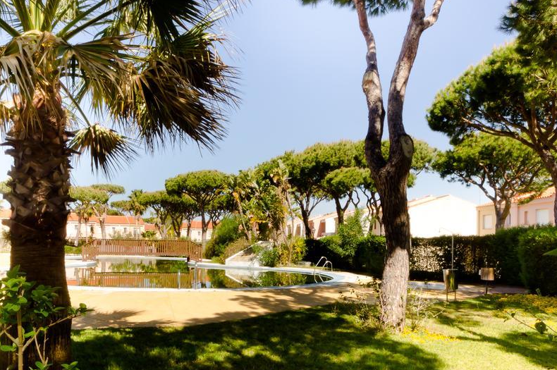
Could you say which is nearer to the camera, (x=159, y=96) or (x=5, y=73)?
(x=5, y=73)

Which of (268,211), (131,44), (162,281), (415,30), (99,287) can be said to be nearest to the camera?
(131,44)

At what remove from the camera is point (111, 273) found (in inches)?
520

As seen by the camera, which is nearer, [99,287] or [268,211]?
[99,287]

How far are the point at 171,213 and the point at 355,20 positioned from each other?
33231 mm

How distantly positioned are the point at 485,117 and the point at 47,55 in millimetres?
14147

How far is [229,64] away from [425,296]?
7.59 meters

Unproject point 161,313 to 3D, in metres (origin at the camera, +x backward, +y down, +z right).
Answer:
(-6.93, 2.15, -1.96)

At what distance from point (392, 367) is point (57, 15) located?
17.2 feet

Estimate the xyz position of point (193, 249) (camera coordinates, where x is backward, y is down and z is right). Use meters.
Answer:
(-20.85, 3.28, -4.26)

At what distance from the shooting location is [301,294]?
938cm

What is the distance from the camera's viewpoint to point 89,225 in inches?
2286

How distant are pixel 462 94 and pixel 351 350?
12.1 meters

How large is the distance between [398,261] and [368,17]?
6278mm

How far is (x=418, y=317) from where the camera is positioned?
640 cm

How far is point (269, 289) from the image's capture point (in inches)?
388

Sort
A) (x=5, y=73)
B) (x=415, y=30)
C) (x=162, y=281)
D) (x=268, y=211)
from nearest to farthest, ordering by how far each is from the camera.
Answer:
(x=5, y=73)
(x=415, y=30)
(x=162, y=281)
(x=268, y=211)

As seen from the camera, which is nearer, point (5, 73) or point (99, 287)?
point (5, 73)

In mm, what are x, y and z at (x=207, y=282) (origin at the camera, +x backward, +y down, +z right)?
(-12692, 3002, -2169)

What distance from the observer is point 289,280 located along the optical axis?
1287cm

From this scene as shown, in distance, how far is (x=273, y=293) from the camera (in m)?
9.33

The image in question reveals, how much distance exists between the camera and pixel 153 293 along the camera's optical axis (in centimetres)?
894

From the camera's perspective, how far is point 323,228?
58.2 metres
